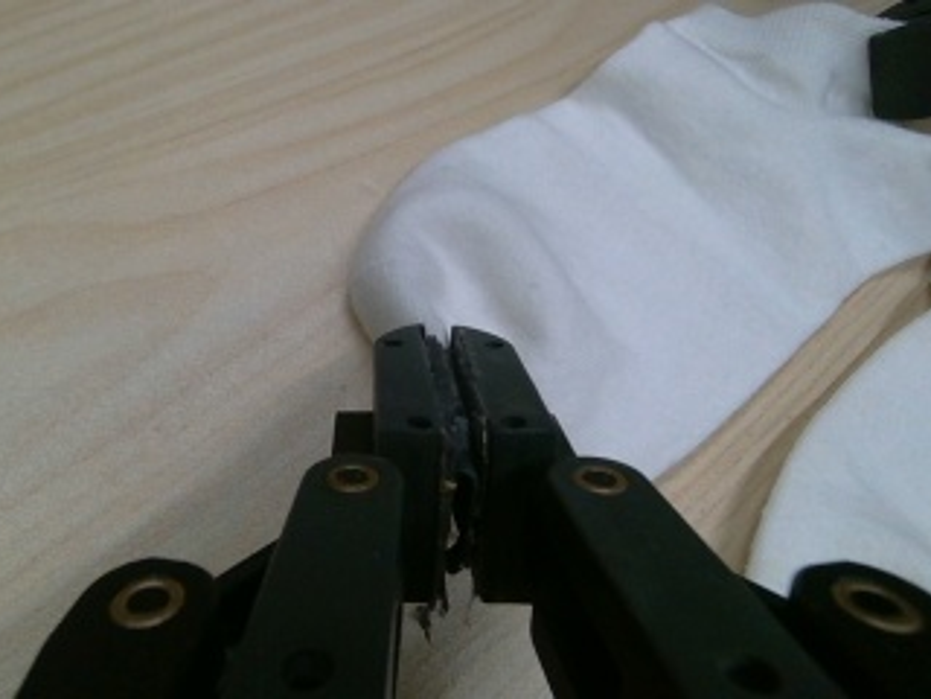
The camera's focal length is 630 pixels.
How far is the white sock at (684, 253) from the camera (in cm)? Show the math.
Actual size ≈ 8.1 cm
Endpoints: (568, 96), (773, 372)
Size in the image = √((773 - 568)² + (372 - 96)²) = 344 px
Distance from the camera = focal length × actual size / size in the image = 630 × 8.1 / 344 = 14.8 cm
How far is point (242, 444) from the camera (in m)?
0.11
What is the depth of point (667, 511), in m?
0.06
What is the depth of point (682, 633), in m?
0.05
